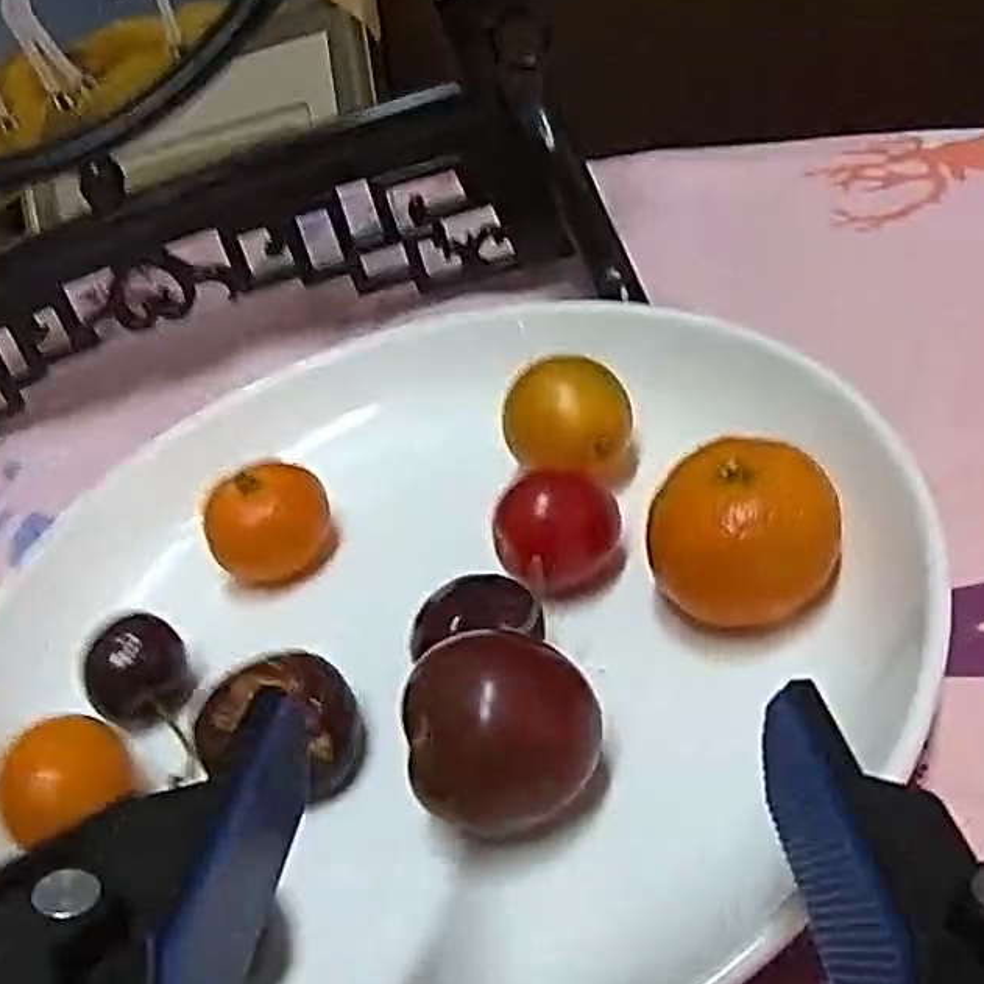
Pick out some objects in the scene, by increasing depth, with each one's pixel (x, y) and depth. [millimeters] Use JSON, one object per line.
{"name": "dark cherry", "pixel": [504, 733], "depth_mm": 174}
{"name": "dark cherry", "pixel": [337, 738], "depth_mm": 202}
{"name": "dark cherry", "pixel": [481, 601], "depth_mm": 217}
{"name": "dark cherry", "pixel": [136, 669], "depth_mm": 228}
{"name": "red cherry tomato", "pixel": [559, 534], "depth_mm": 230}

